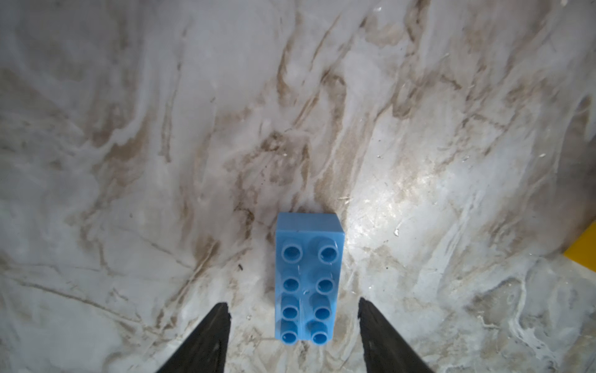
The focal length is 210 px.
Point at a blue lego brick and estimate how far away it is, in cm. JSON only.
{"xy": [309, 235], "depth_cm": 9.4}
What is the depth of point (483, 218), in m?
0.113
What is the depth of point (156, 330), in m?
0.138
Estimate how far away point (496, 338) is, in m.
0.143
